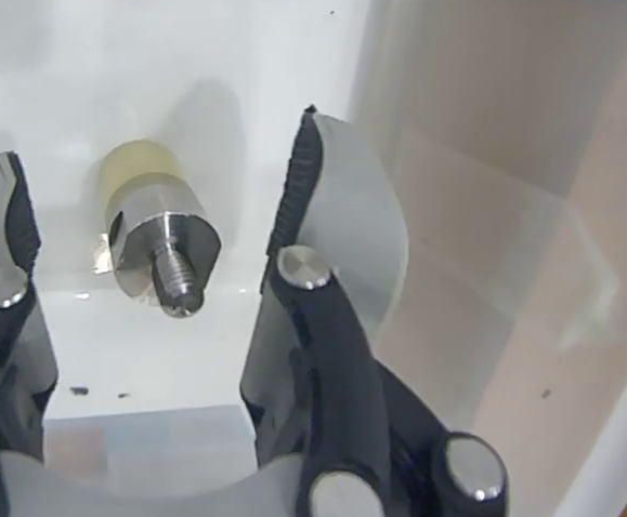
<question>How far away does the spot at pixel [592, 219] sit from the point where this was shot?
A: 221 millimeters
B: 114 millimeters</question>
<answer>B: 114 millimeters</answer>
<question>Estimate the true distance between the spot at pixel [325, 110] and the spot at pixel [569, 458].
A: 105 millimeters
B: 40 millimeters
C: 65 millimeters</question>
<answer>A: 105 millimeters</answer>
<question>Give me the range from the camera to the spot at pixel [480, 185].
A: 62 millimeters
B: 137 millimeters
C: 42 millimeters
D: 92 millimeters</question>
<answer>B: 137 millimeters</answer>
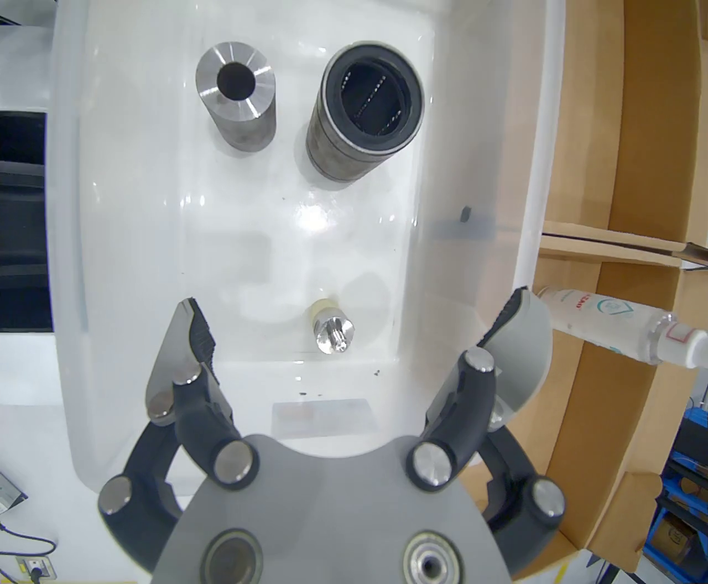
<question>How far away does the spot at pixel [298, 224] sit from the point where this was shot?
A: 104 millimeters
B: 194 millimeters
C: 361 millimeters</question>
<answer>B: 194 millimeters</answer>
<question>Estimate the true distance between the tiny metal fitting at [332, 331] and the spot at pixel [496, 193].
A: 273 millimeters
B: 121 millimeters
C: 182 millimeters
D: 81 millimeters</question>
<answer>B: 121 millimeters</answer>
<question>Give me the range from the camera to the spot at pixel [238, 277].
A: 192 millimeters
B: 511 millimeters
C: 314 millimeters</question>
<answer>A: 192 millimeters</answer>
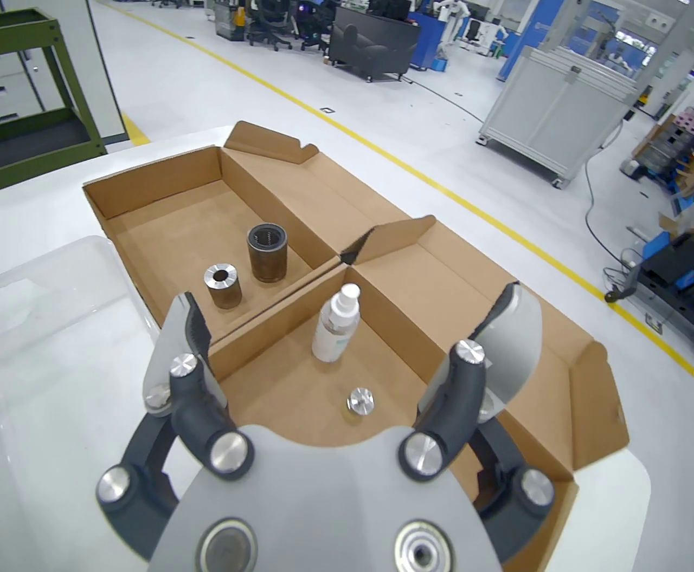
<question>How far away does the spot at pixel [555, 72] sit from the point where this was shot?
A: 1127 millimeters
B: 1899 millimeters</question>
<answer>B: 1899 millimeters</answer>
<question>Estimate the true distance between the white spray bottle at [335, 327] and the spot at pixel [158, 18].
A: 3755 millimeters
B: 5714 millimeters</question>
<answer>B: 5714 millimeters</answer>
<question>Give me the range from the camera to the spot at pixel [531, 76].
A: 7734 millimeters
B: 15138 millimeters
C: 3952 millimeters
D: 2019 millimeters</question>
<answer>D: 2019 millimeters</answer>
